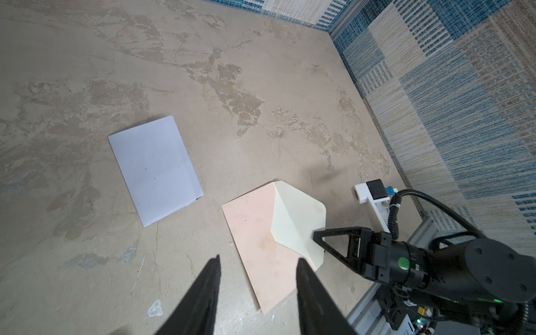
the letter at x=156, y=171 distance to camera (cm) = 26.8
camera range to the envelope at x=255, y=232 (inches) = 12.6
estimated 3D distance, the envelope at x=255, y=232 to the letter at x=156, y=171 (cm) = 17.8
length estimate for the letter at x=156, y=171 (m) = 0.128
